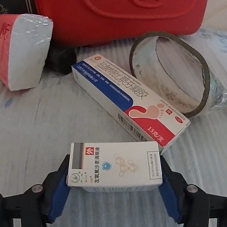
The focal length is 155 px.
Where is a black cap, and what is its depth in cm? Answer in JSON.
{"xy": [61, 59], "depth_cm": 17.2}
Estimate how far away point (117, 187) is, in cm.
8.7
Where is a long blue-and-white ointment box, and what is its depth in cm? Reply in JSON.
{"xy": [131, 96], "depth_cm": 13.6}
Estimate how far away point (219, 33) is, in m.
0.332
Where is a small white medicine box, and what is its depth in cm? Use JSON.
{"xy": [115, 167], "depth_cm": 9.3}
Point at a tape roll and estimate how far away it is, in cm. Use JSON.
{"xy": [171, 71], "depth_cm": 19.4}
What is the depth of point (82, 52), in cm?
21.8
